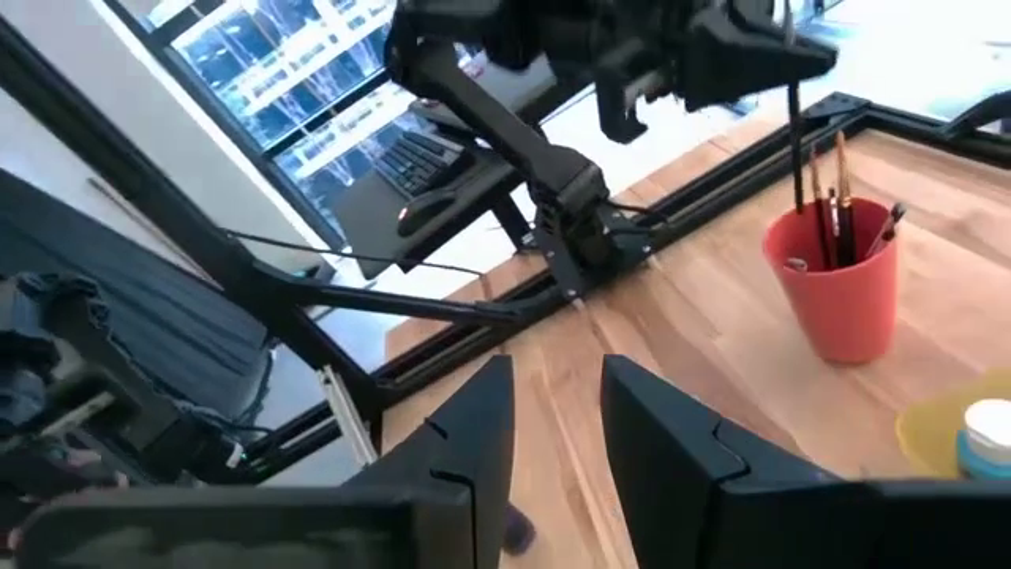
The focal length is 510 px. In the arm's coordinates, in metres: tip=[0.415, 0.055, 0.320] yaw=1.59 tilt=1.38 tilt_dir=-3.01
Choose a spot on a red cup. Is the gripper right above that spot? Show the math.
Red cup: pixel (844, 299)
Going straight down, the gripper lands: below the image
Error right in the image: about 0.119 m
Error up in the image: about 0.215 m
Image right, in the arm's axes = (cos(yaw), sin(yaw)) = (cos(1.59), sin(1.59)) = (-0.019, 1.000)
Image up, in the arm's axes = (-sin(yaw), cos(yaw)) = (-1.000, -0.019)
Move = error right * image right + error up * image up = 0.119 * (-0.019, 1.000) + 0.215 * (-1.000, -0.019) = (-0.217, 0.115) m
Target = tip + move = (0.415, 0.055) + (-0.217, 0.115) = (0.198, 0.170) m
Length of the move = sqrt((-0.217)^2 + 0.115^2) = 0.246 m
Lined up (within 0.02 m)? 0.246 >= 0.02, so no
